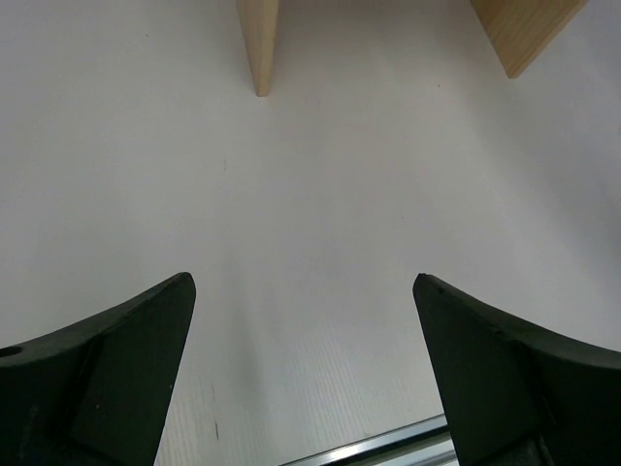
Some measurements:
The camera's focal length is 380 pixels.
(1) Identify whichever of point (337, 147) and point (99, 202) lies farther from the camera.
[A] point (337, 147)
[B] point (99, 202)
Solution: A
(2) Point (499, 358) further away than point (262, 109)?
[A] No
[B] Yes
Solution: A
(3) Along the viewing direction, how far away is point (167, 417)?
[A] 33.8 cm
[B] 18.1 cm
Solution: A
